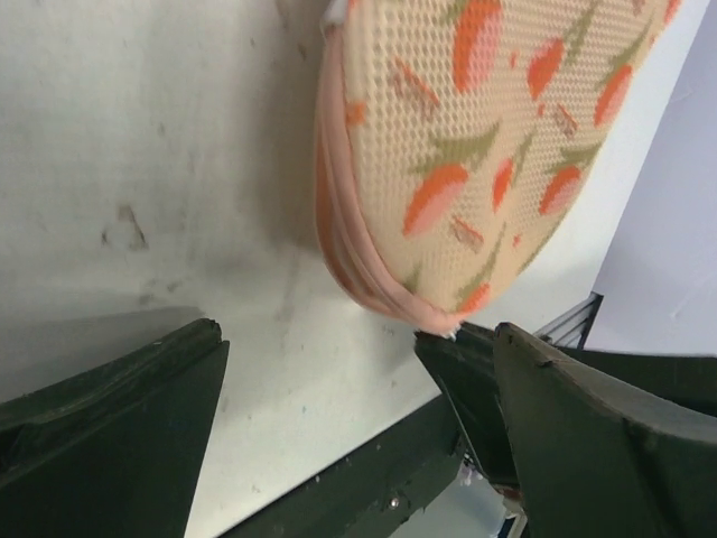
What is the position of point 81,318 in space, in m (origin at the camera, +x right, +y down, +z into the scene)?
(-0.073, 0.013, 0.128)

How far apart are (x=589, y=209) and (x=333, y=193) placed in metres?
0.42

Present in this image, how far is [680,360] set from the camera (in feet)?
0.64

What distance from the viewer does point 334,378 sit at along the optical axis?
23.5 cm

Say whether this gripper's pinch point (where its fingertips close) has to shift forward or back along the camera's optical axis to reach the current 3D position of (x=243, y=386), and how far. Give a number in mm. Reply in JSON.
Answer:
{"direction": "forward", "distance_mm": 39}

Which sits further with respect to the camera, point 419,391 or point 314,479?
point 419,391

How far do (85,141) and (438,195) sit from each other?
96 mm

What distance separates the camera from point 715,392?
0.604 ft

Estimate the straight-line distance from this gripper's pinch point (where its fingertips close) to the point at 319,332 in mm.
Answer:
65

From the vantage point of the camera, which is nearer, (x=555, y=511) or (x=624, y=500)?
(x=624, y=500)

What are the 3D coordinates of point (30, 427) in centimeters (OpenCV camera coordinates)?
(-4.6, 2.2, 6.9)

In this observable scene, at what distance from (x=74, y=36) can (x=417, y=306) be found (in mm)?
122

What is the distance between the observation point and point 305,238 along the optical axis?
18.1 cm

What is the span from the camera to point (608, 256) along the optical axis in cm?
67.1

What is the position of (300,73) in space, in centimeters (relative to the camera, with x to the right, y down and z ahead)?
(-1.8, -6.0, 15.1)

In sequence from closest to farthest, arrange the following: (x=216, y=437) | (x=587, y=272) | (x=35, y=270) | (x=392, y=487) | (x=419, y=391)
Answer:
(x=35, y=270)
(x=216, y=437)
(x=419, y=391)
(x=392, y=487)
(x=587, y=272)

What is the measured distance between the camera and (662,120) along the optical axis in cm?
60.3

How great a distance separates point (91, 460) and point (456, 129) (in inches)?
4.76

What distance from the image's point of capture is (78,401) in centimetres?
8.3

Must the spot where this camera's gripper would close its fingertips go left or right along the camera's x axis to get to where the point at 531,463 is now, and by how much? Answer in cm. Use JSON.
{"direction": "right", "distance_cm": 4.1}

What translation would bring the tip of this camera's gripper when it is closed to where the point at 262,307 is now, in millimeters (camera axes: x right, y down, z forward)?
(-34, -5, 29)

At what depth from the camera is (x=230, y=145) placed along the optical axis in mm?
142

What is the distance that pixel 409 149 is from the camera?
0.13 metres

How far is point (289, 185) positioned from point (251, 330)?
55mm

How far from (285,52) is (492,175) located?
0.265 ft

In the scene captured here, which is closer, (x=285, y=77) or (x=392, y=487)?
(x=285, y=77)

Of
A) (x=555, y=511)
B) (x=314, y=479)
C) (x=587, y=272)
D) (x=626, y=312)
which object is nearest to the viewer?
(x=555, y=511)
